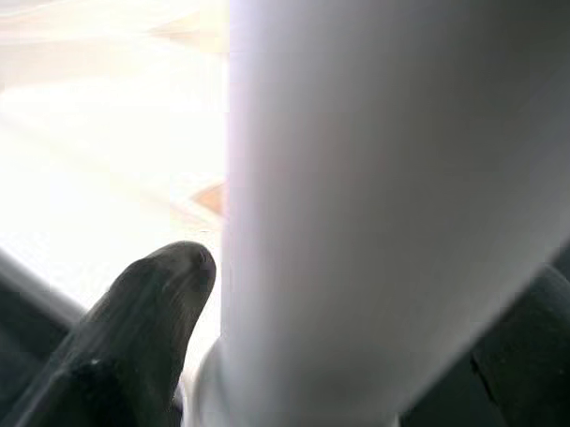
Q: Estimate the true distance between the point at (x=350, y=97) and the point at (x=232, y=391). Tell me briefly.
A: Approximately 0.063 m.
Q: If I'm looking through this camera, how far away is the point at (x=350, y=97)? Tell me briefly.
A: That's 0.047 m.
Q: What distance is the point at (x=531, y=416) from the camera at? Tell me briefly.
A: It's about 0.065 m away.
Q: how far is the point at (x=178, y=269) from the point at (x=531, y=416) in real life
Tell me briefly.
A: Roughly 0.069 m.
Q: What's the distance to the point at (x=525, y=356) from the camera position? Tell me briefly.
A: Estimated at 0.067 m.
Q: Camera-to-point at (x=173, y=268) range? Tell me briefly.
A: Depth: 0.076 m.
